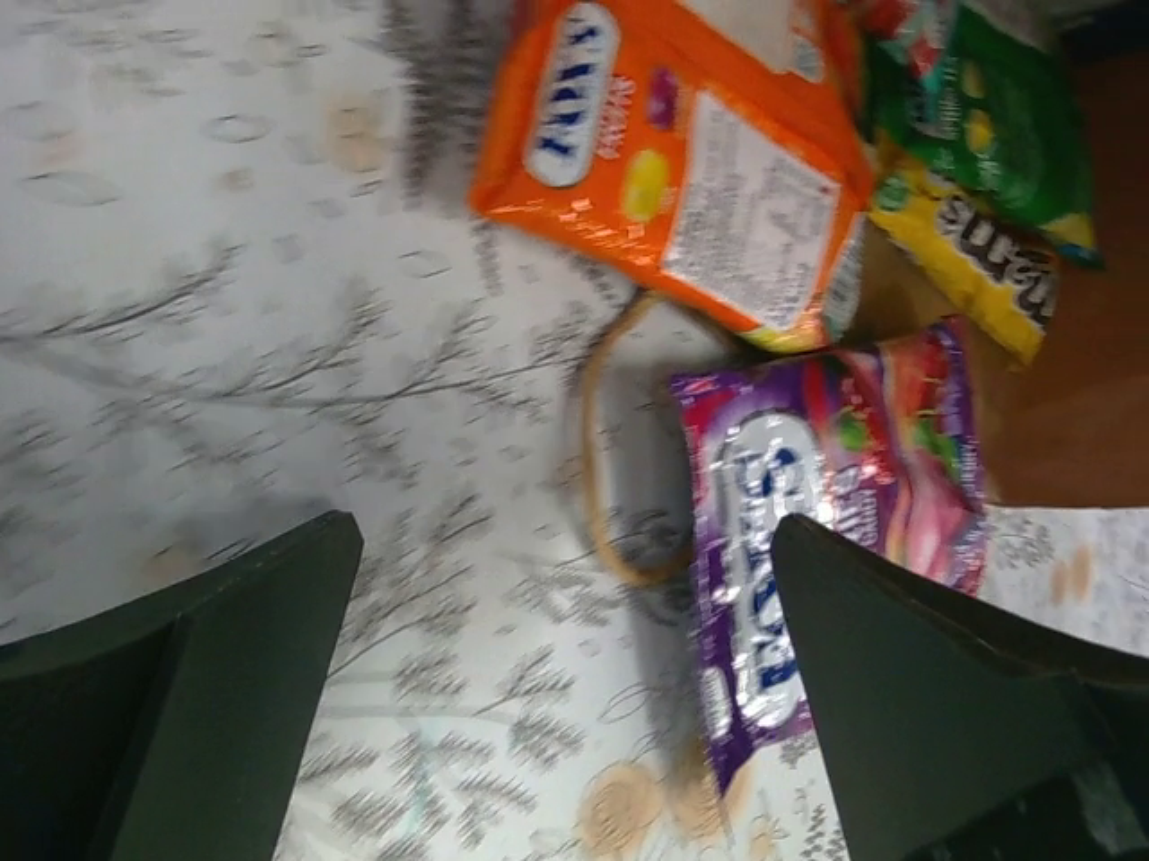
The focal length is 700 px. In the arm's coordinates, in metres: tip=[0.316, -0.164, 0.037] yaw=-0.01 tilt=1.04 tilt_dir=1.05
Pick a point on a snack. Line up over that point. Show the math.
Snack: at (704, 169)
Where the gripper would land: (480, 507)
Gap right in the picture: about 0.052 m
Gap up in the picture: about 0.088 m
Picture right, in the arm's axes = (cos(yaw), sin(yaw)) = (cos(-0.01), sin(-0.01)) = (1.000, -0.010)
Picture up, in the arm's axes = (-sin(yaw), cos(yaw)) = (0.010, 1.000)
Move = gap right * picture right + gap up * picture up = 0.052 * (1.000, -0.010) + 0.088 * (0.010, 1.000) = (0.053, 0.087) m
New position = tip + move = (0.316, -0.164) + (0.053, 0.087) = (0.369, -0.077) m
Length of the move = sqrt(0.053^2 + 0.087^2) = 0.102 m
Lined up already (within 0.02 m)? 0.102 >= 0.02, so no
